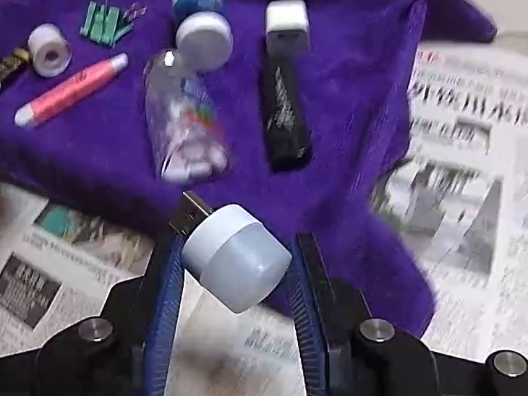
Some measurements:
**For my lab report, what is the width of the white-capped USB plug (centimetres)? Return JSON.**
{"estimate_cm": 2.3}

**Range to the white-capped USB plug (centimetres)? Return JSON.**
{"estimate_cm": 10.9}

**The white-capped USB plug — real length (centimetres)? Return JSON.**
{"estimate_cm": 3.5}

